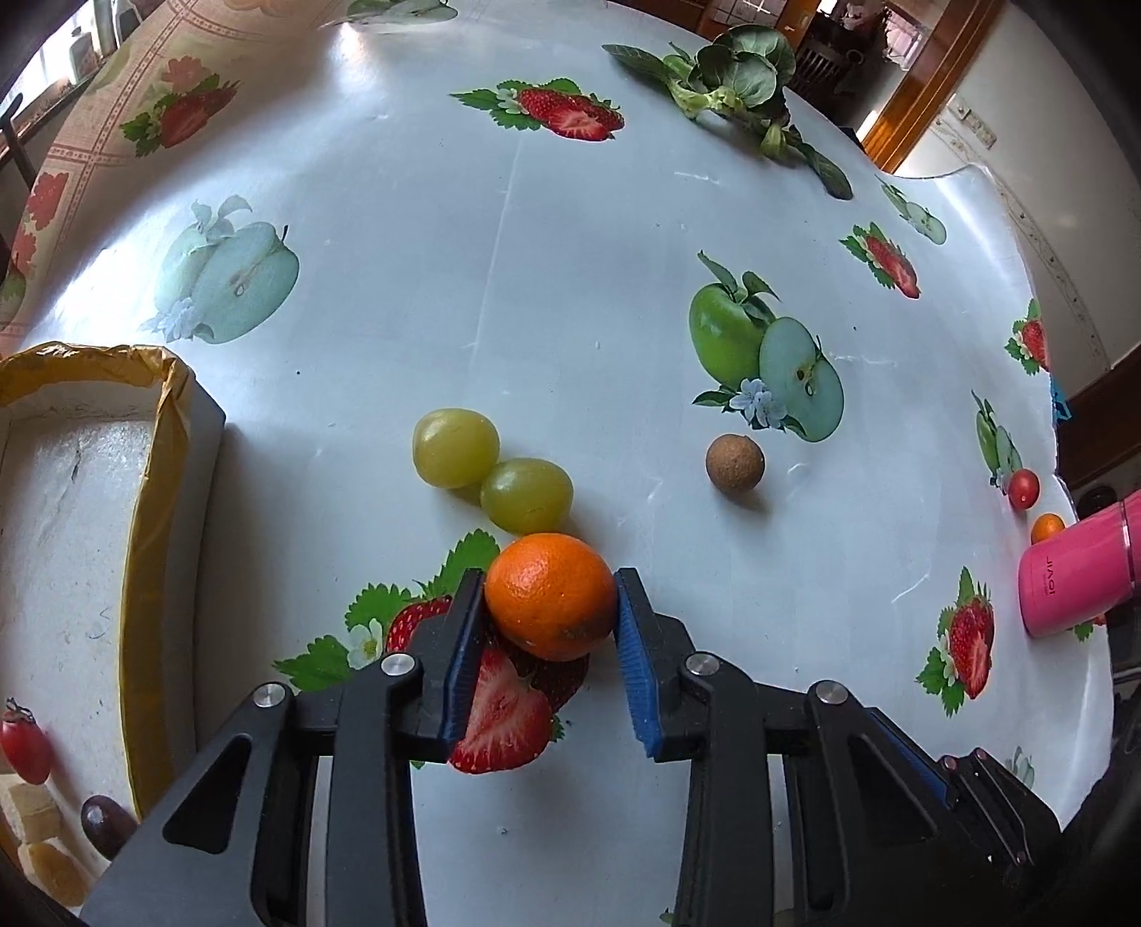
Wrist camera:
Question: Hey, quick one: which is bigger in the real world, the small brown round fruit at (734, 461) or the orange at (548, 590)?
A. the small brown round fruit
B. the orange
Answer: B

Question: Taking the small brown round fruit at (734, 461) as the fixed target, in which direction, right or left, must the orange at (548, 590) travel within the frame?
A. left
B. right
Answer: B

